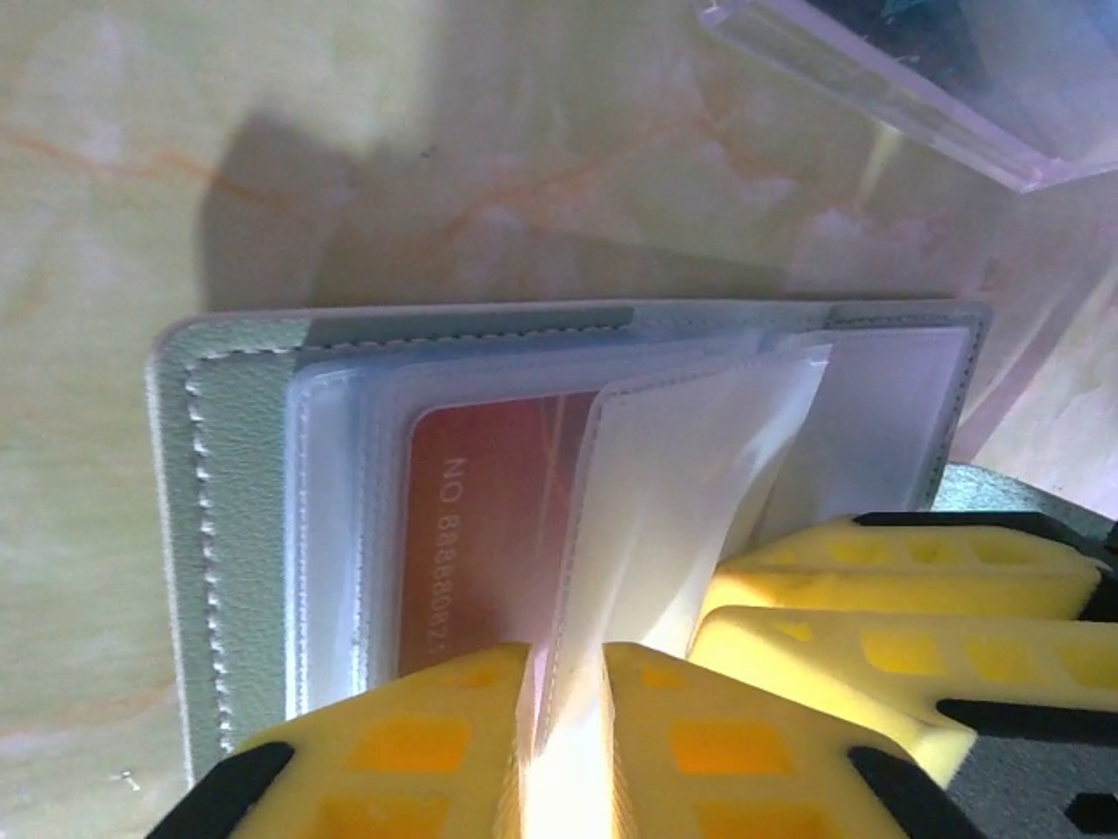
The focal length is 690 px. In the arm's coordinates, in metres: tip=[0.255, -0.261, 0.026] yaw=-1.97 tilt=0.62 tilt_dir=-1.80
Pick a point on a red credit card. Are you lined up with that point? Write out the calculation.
Red credit card: pixel (481, 544)
Going straight down, the gripper lands at: (551, 618)
Gap right in the image ≈ -0.011 m
Gap up in the image ≈ 0.017 m
Image right, in the arm's axes = (cos(yaw), sin(yaw)) = (cos(-1.97), sin(-1.97)) = (-0.389, -0.921)
Image up, in the arm's axes = (-sin(yaw), cos(yaw)) = (0.921, -0.389)
Move = gap right * image right + gap up * image up = -0.011 * (-0.389, -0.921) + 0.017 * (0.921, -0.389) = (0.020, 0.004) m
Goal = tip + move = (0.255, -0.261) + (0.020, 0.004) = (0.275, -0.257) m
Distance to move = sqrt(0.020^2 + 0.004^2) = 0.02040 m
Lined up (within 0.02 m)? 0.02040 >= 0.02, so no
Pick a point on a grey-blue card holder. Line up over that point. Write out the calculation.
Grey-blue card holder: pixel (236, 526)
Going straight down, the gripper lands at: (551, 618)
Gap right in the image ≈ -0.036 m
Gap up in the image ≈ 0.025 m
Image right, in the arm's axes = (cos(yaw), sin(yaw)) = (cos(-1.97), sin(-1.97)) = (-0.389, -0.921)
Image up, in the arm's axes = (-sin(yaw), cos(yaw)) = (0.921, -0.389)
Move = gap right * image right + gap up * image up = -0.036 * (-0.389, -0.921) + 0.025 * (0.921, -0.389) = (0.037, 0.023) m
Goal = tip + move = (0.255, -0.261) + (0.037, 0.023) = (0.292, -0.238) m
Distance to move = sqrt(0.037^2 + 0.023^2) = 0.044 m
Lined up already (within 0.02 m)? 0.044 >= 0.02, so no
